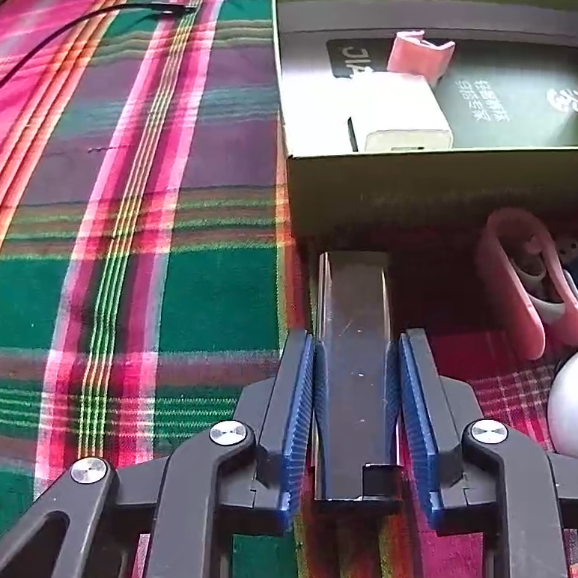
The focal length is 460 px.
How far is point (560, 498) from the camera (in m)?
0.062
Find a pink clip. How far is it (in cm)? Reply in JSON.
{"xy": [421, 54], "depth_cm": 18.6}
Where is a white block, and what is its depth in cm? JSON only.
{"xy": [402, 117], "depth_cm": 16.2}
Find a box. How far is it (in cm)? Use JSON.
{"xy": [503, 174], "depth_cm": 14.0}
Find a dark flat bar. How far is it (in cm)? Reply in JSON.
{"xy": [353, 308], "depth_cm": 12.3}
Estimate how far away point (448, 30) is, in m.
0.246
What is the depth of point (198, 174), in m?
0.170
